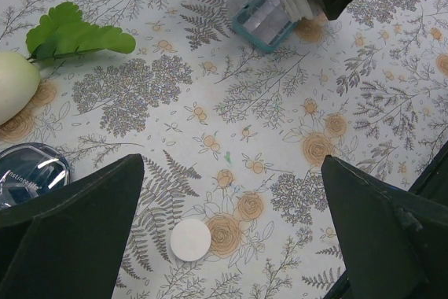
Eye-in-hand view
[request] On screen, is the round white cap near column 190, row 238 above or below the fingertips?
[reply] The round white cap near column 190, row 238 appears below the fingertips in the photo.
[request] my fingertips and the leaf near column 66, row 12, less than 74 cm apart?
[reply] Yes
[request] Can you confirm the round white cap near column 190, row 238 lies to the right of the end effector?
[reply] No
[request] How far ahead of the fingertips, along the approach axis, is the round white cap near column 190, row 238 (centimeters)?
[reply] That'd be 2.5 cm.
